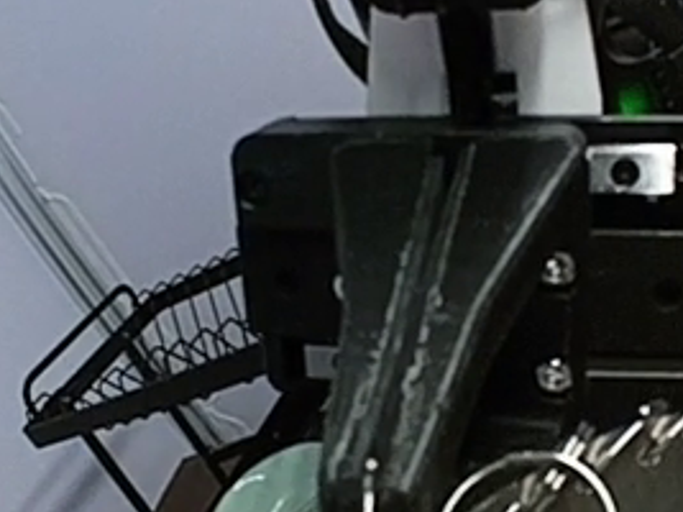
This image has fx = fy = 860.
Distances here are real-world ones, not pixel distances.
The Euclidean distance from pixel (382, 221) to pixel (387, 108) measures 5.3 centimetres.
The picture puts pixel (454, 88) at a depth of 17.1 centimetres.
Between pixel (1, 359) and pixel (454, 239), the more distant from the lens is pixel (1, 359).
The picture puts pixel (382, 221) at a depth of 13.9 centimetres.
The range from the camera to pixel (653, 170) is 16.2 centimetres.
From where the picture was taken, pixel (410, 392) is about 11.1 centimetres away.
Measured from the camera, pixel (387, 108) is 18.5 centimetres away.
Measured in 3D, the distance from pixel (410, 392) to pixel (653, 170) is 8.1 centimetres.
